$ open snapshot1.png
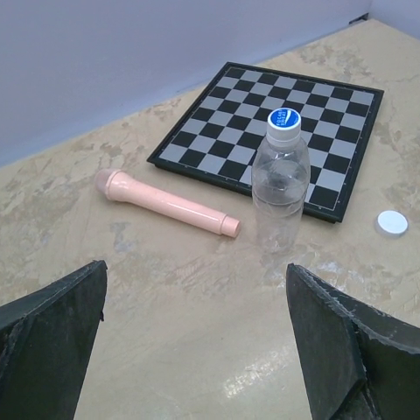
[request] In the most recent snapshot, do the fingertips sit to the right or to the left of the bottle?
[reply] Left
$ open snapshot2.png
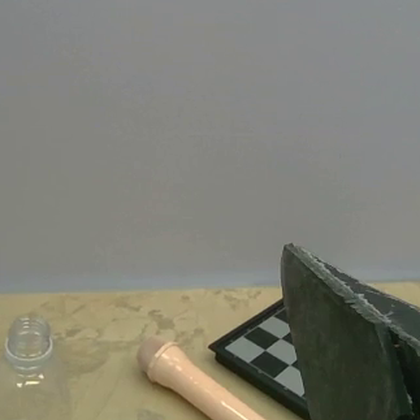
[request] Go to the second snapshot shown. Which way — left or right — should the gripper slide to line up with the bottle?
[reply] Left
